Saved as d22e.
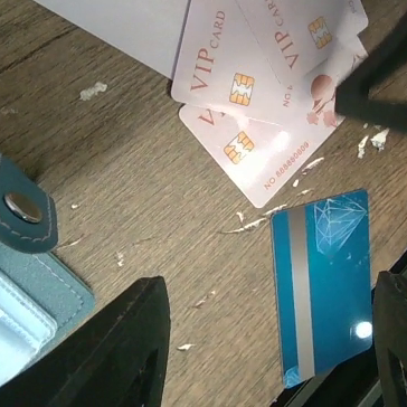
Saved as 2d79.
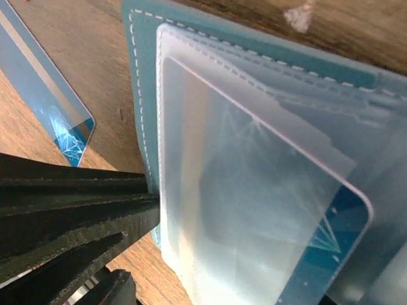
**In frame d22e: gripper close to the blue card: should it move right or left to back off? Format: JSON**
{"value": "left"}

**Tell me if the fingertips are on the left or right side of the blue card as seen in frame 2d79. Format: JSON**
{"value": "right"}

